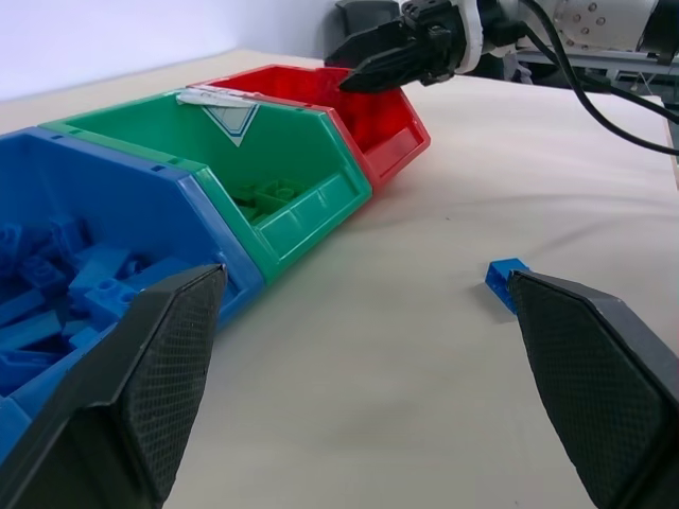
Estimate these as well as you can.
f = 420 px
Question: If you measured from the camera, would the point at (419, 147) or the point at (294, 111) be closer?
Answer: the point at (294, 111)

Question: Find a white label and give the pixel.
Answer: (228, 104)

